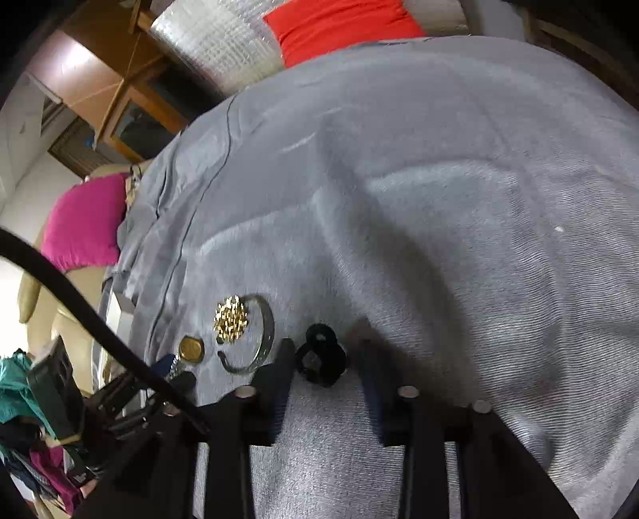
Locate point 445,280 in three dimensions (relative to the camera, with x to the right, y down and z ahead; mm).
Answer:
(65, 0, 119)

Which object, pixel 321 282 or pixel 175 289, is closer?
pixel 321 282

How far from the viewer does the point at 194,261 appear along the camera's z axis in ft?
0.970

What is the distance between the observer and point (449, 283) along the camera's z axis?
117 mm

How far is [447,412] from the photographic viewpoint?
6.8 cm

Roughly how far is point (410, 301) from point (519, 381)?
0.072 meters

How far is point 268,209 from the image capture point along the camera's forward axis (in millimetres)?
231

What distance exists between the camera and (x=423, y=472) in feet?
0.147

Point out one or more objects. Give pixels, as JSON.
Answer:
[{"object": "pink cushion", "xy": [86, 222]}, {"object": "bangle", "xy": [265, 341]}]

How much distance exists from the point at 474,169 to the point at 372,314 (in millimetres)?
122

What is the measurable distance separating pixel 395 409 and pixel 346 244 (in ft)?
0.366

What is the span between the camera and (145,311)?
297 mm

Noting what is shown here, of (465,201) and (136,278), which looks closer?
(465,201)

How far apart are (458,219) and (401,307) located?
0.213ft

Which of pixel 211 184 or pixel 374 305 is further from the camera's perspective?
pixel 211 184

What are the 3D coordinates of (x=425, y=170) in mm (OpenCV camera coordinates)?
(73, -79, 152)

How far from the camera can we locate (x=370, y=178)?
174 mm

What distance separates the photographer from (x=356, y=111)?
0.238 metres
